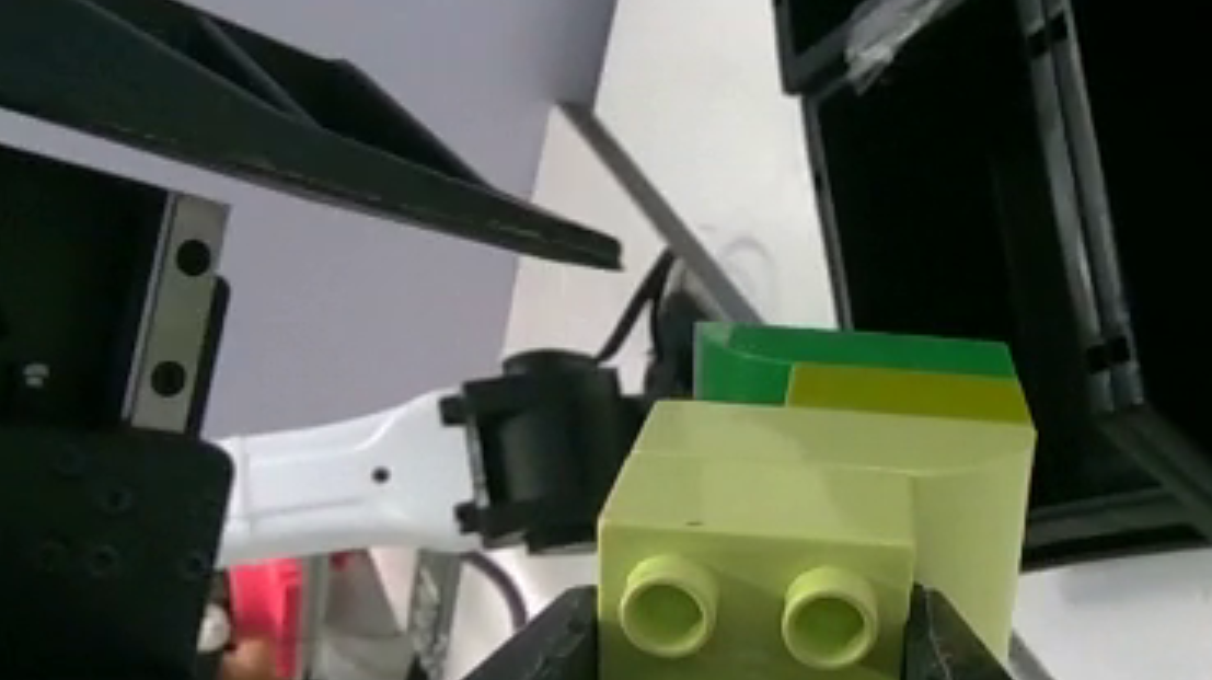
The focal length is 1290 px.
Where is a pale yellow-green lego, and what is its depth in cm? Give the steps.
Pixel: (757, 576)
Edge pixels: (603, 590), (904, 615)
Apparent span = √((904 − 603)² + (615 − 590)²) = 302 px
Actual span ≈ 3.2 cm
Depth = focal length × actual span / apparent span = 1290 × 3.2 / 302 = 13.7 cm
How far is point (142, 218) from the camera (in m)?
0.202
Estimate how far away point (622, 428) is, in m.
0.582
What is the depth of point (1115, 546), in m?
0.400
